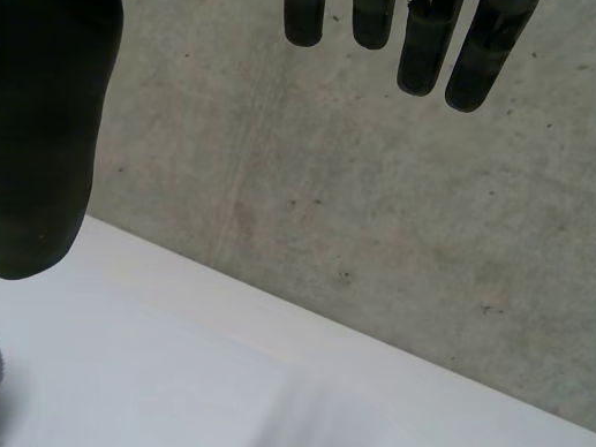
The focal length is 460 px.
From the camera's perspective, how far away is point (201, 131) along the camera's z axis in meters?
0.714

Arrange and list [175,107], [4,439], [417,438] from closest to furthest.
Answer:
1. [4,439]
2. [417,438]
3. [175,107]

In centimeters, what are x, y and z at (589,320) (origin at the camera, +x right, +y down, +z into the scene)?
(38.6, 12.9, 61.5)

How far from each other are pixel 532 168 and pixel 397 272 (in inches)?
8.99

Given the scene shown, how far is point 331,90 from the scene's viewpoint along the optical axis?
2.130 feet

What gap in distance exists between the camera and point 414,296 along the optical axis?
672mm

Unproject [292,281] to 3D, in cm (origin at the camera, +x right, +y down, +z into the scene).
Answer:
(-0.9, 9.1, 72.0)

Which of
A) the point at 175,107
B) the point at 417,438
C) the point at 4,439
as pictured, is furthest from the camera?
the point at 175,107

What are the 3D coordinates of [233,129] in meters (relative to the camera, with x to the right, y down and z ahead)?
(-0.101, -0.146, 0.700)

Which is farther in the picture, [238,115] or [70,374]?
[238,115]

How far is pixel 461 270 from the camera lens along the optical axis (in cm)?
64.7

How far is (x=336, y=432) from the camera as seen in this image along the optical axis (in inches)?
19.15

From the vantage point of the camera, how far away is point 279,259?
71.8 centimetres

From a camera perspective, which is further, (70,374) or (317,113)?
(317,113)

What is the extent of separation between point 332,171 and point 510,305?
0.310m

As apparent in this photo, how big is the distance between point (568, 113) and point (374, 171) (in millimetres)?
255

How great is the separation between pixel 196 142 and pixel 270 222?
0.578 feet

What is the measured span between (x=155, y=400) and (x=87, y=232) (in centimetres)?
38.9

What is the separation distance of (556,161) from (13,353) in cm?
66.7

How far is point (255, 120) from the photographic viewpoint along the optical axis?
0.688m

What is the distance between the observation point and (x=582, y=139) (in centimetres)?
57.8

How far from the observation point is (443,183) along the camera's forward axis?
633 mm

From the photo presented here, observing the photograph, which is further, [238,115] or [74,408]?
[238,115]
